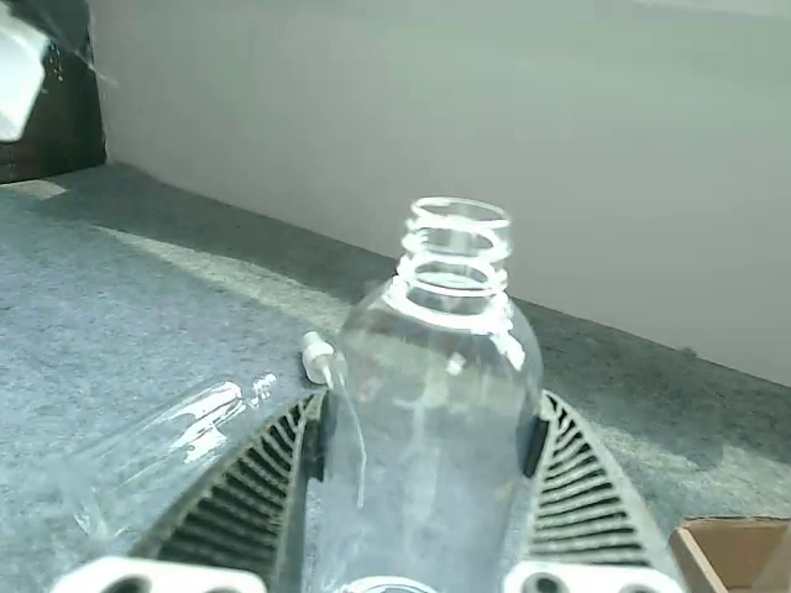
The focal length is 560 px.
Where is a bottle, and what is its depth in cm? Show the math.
Pixel: (433, 402)
Opposite edges: (331, 390), (536, 410)
Apparent span = √((536 − 331)² + (410 − 390)²) = 206 px
True span ≈ 4.3 cm
Distance from the camera = focal length × true span ÷ apparent span = 560 × 4.3 ÷ 206 = 11.7 cm
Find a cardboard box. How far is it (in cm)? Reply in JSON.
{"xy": [723, 552], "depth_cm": 24.3}
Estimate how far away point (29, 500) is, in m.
0.257
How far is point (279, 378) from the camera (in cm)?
35.9
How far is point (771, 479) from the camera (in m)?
0.323
